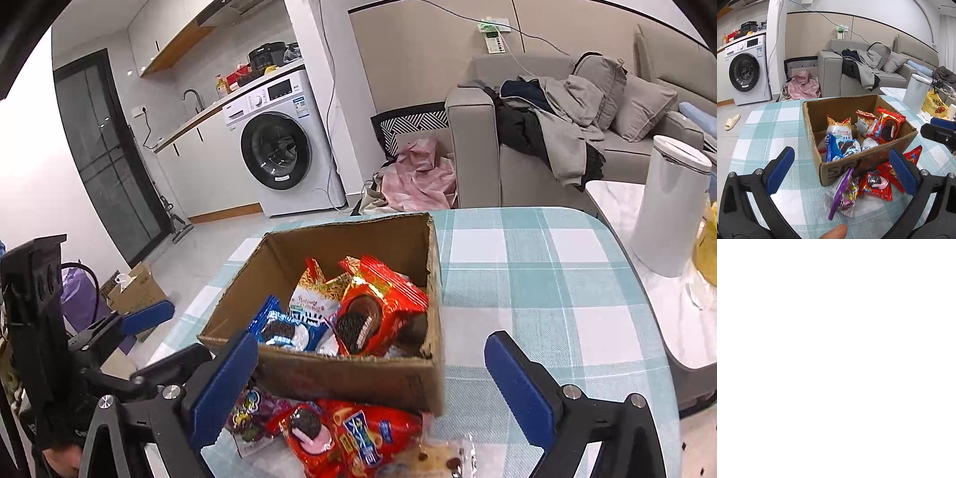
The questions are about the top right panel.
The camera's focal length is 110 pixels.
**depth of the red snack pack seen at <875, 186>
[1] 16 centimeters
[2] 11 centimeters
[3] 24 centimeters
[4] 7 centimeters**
3

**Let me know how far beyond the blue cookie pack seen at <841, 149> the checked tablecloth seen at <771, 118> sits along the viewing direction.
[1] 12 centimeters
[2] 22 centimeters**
2

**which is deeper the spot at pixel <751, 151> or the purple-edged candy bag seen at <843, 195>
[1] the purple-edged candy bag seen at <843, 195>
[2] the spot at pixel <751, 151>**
2

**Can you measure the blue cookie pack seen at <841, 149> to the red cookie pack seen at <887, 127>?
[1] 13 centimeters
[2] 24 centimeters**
1

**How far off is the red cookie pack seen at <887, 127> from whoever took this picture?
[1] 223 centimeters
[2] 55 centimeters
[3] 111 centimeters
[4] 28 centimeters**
4

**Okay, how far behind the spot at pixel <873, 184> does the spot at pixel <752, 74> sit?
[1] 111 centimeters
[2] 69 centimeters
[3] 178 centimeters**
1

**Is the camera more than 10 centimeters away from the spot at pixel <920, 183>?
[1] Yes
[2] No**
2

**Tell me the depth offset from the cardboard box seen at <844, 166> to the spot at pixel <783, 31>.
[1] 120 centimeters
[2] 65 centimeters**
1

